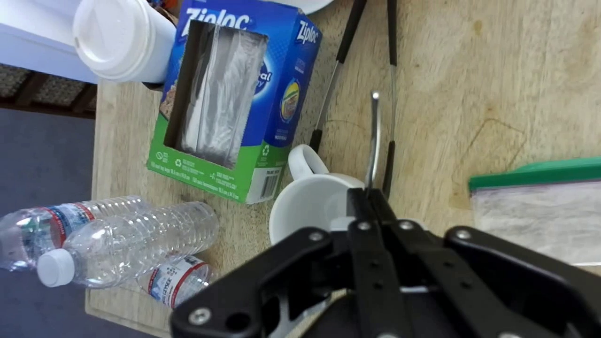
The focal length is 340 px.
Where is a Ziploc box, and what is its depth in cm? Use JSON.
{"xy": [245, 183], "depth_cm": 34.7}
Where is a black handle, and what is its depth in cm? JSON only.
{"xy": [349, 28], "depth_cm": 37.6}
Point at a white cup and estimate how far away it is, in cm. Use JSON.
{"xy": [124, 33], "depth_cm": 32.3}
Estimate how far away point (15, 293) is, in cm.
179.2
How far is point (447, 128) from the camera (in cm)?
35.5
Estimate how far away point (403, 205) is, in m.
0.369
